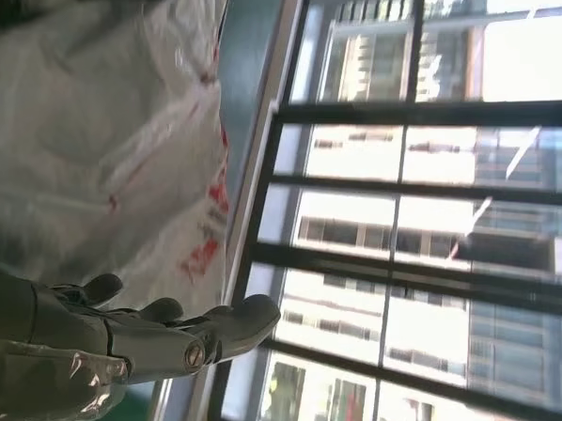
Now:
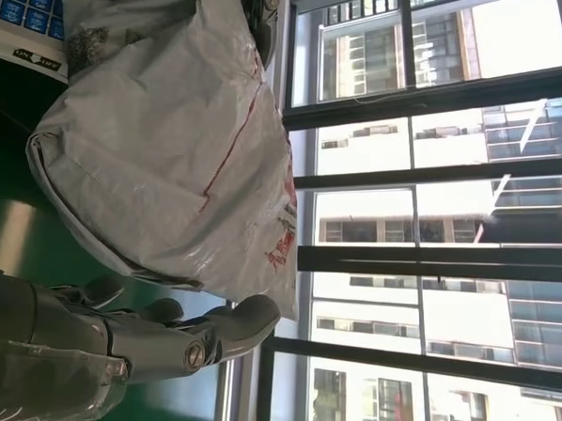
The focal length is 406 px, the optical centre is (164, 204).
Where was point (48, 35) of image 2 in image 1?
out of view
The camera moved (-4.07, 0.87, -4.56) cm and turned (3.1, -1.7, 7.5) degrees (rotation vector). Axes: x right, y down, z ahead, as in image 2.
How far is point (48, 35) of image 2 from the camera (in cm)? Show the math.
Match in image 1: out of view, so can't triangulate
Depth ≈ 23.7 cm
